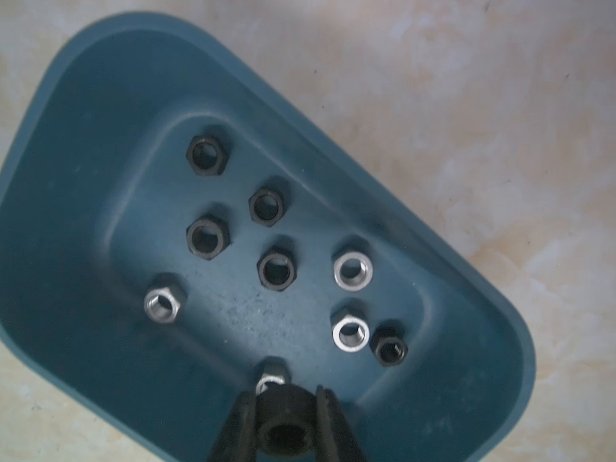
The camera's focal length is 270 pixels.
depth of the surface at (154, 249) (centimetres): 17.4
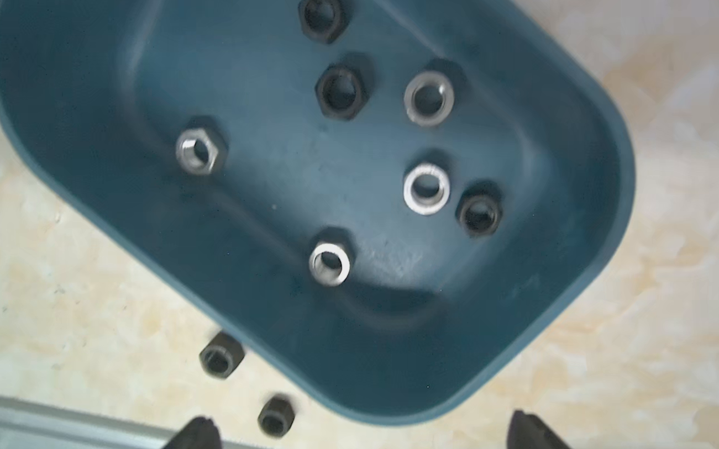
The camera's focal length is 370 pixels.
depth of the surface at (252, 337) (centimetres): 17.5
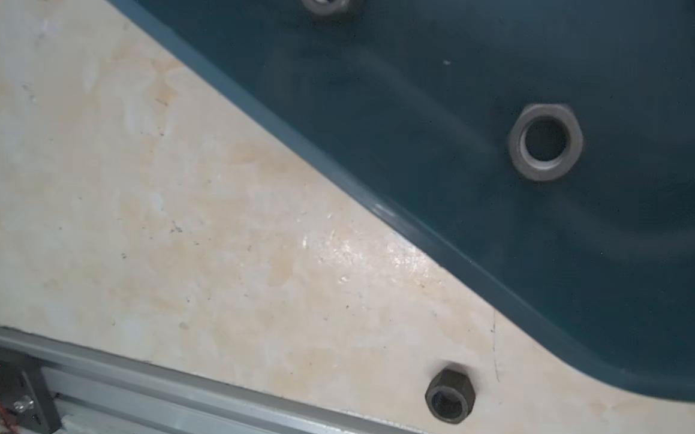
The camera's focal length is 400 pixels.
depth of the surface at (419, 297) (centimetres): 18.6
